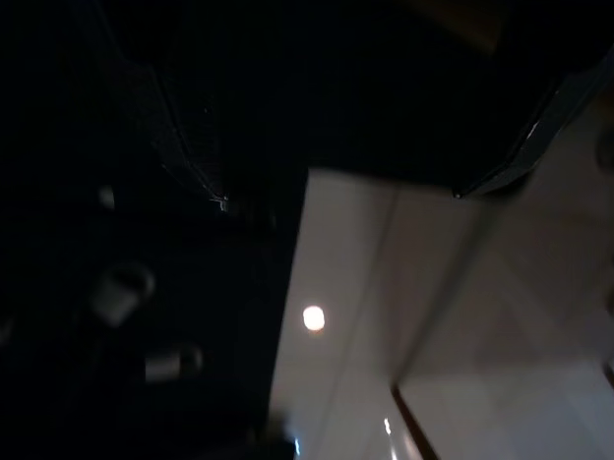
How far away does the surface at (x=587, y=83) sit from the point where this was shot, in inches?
2.7
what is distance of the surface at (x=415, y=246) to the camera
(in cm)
92.7
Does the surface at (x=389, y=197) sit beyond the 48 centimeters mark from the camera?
yes
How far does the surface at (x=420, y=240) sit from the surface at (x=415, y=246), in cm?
1.9
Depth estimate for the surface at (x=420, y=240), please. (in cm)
92.0
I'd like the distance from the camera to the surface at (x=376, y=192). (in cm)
86.1
